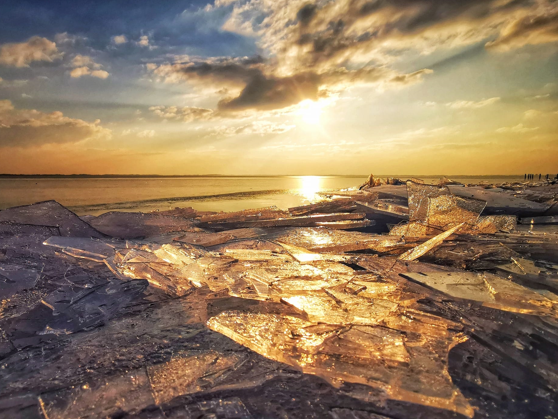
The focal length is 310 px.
distance from camera to the glassy ice fragment near 354,360?
55.0 centimetres

